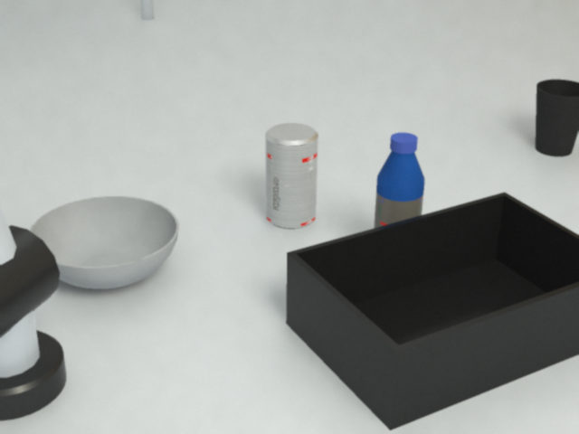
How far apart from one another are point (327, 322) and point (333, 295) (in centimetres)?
3.8

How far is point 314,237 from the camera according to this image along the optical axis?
1122mm

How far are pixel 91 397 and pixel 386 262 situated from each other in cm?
34.6

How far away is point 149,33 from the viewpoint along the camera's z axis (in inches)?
74.36

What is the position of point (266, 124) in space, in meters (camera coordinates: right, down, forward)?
(-0.037, -0.150, 1.449)

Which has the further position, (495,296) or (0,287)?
(495,296)

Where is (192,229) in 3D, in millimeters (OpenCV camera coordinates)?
(-124, 16, 1137)

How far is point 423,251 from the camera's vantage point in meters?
1.01

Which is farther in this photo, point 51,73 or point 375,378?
point 51,73

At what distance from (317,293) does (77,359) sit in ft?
0.82

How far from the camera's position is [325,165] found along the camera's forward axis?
1.31 meters

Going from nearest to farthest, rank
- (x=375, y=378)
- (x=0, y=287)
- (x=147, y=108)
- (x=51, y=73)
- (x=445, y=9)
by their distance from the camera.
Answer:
(x=0, y=287) < (x=375, y=378) < (x=147, y=108) < (x=51, y=73) < (x=445, y=9)

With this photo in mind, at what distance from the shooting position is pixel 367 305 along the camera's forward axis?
984mm

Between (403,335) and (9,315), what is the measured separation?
0.40m

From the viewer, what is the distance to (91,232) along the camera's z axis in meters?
1.09

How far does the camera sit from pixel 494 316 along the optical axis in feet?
2.68

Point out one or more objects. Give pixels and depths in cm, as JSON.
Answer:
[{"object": "cup", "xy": [556, 117], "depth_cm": 131.3}, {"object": "bin", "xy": [436, 294], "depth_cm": 100.5}]

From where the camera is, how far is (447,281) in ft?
3.37
